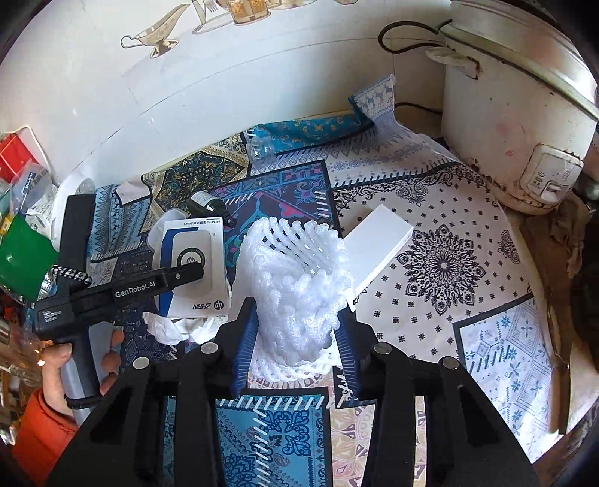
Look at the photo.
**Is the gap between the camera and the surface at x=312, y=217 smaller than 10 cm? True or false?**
False.

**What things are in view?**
White foam netting, boxes, patterned cloth, large pot, small dark bottle, black gripper

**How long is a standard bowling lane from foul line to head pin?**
60 feet (about 18.3 m)

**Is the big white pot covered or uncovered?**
Covered

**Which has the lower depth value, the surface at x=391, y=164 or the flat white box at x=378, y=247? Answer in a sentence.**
In the depth comparison of the surface at x=391, y=164 and the flat white box at x=378, y=247, the closer one is the flat white box at x=378, y=247.

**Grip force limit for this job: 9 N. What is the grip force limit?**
9 N

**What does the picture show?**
A hand-held black gripper holds white foam netting over a patterned cloth, with boxes and a large white pot nearby.

